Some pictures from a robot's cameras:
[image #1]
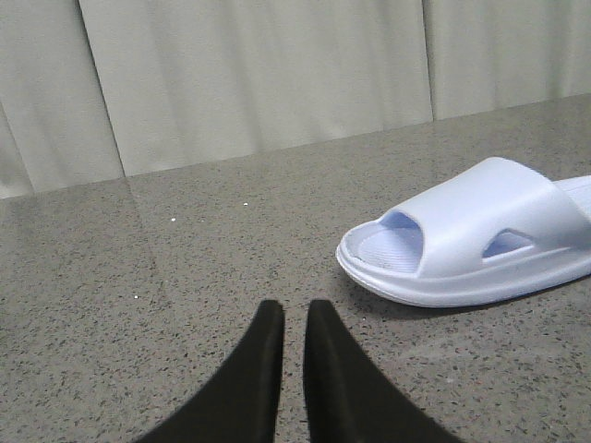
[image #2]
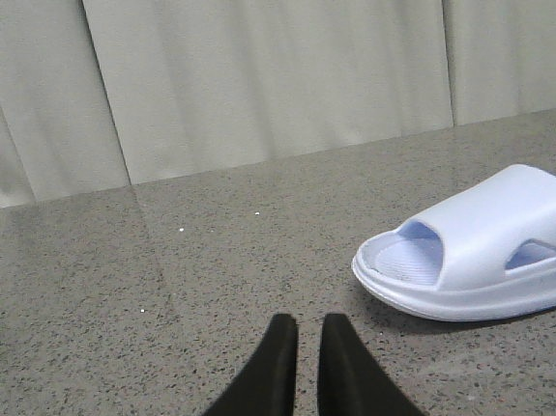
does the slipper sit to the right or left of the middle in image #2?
right
